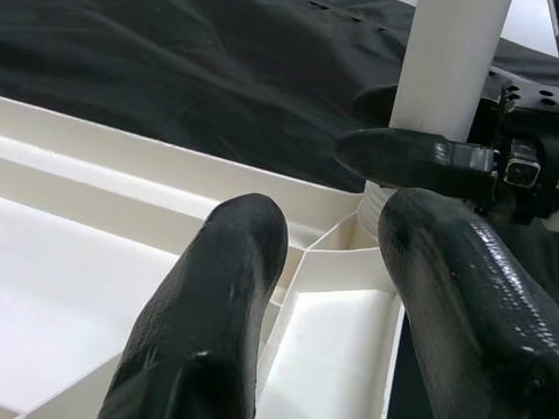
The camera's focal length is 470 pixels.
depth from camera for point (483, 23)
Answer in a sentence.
The distance between the lens and point (483, 23) is 0.167 m.
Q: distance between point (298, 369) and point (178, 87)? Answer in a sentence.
distance from point (298, 369) to point (178, 87) is roughly 0.267 m
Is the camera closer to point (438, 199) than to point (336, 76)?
Yes
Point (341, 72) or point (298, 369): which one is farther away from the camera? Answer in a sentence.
Out of point (341, 72) and point (298, 369), the one further from the camera is point (341, 72).
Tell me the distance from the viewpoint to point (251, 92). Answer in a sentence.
Point (251, 92) appears at a camera distance of 0.386 m.
